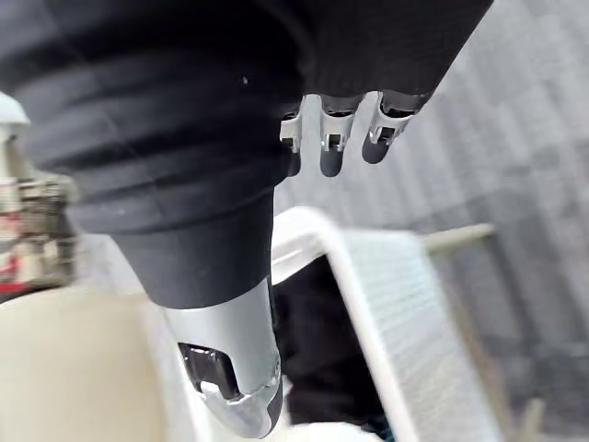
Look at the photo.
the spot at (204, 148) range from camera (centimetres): 4.9
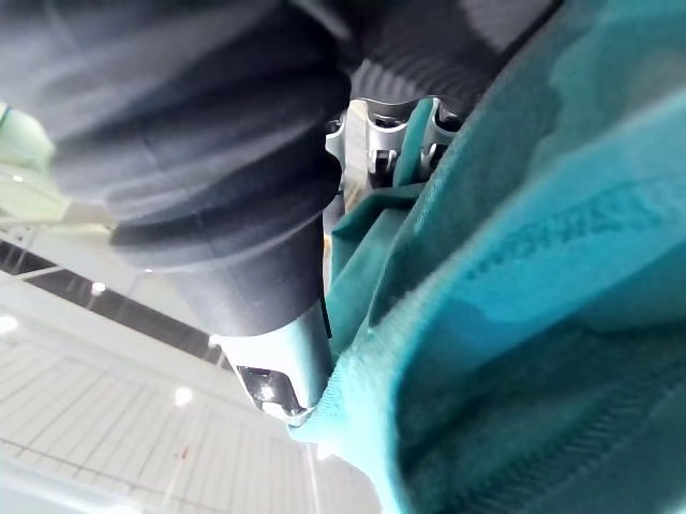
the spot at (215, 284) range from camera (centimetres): 5.9
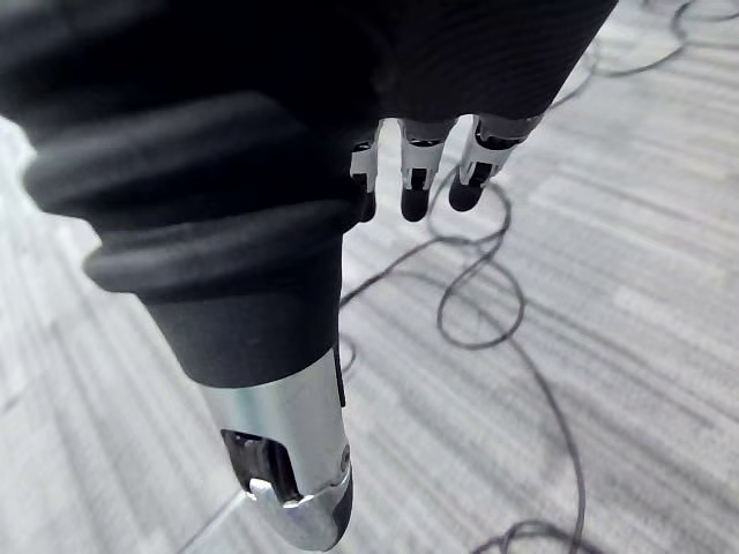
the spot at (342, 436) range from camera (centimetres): 7.5
